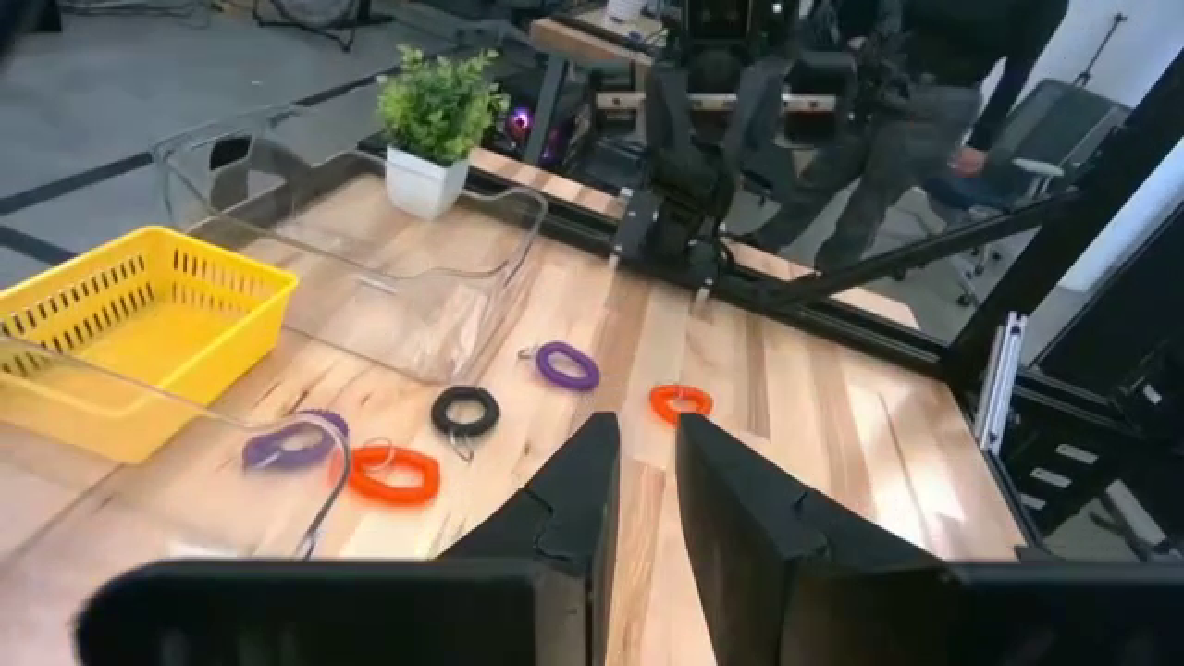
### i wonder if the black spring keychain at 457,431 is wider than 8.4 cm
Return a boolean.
False

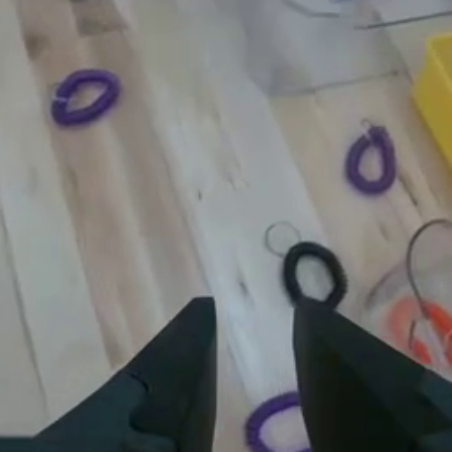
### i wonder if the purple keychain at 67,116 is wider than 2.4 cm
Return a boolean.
True

